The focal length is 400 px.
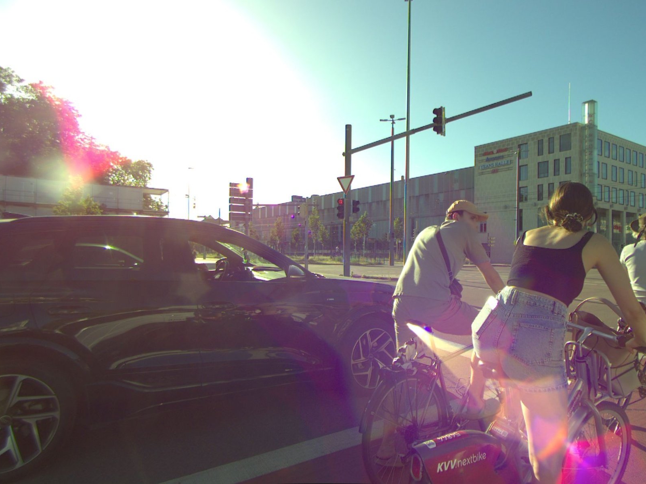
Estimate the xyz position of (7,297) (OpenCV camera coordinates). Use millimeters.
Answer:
(-1931, 329, 2457)

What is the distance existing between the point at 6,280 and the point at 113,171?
2622 inches

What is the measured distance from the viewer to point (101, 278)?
9.27ft

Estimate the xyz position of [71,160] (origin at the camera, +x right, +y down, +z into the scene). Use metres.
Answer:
(-30.87, -9.63, 49.30)

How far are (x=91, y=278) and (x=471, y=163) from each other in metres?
78.8

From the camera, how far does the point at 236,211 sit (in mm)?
32978

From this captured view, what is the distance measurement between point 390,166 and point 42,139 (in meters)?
40.2

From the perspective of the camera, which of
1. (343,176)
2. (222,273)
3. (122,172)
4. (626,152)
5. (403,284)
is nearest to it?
(403,284)

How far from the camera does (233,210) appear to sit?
32.9 m

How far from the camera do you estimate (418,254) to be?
2544mm

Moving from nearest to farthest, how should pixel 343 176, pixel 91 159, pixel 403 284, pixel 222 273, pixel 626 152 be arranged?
pixel 403 284 → pixel 222 273 → pixel 343 176 → pixel 91 159 → pixel 626 152

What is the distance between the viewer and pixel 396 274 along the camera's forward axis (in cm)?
260

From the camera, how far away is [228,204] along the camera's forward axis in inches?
1285

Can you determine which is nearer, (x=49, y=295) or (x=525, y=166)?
(x=49, y=295)

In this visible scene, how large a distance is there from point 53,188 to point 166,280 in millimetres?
47531

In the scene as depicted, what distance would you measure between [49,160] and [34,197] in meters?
15.4

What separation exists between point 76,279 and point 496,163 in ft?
249

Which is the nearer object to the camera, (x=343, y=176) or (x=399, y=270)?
(x=399, y=270)

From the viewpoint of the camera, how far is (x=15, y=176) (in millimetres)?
40155

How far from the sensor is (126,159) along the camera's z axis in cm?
6430

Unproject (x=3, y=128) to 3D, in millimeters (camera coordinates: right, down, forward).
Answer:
(-36075, -12308, 45496)

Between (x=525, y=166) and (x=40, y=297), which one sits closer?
(x=40, y=297)

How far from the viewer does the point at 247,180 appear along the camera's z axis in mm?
33367
